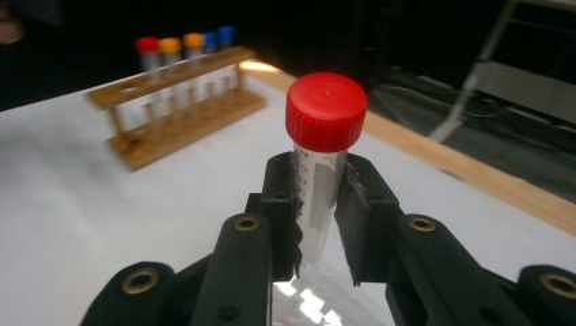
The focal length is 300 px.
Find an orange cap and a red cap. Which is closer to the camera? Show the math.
Orange cap: at (169, 44), depth ≈ 36.9 cm
Red cap: at (326, 101), depth ≈ 6.4 cm
Depths: 6.4 < 36.9
Closer to the camera: red cap
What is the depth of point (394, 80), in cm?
209.2
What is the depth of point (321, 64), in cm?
164.2
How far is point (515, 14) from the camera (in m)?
1.489
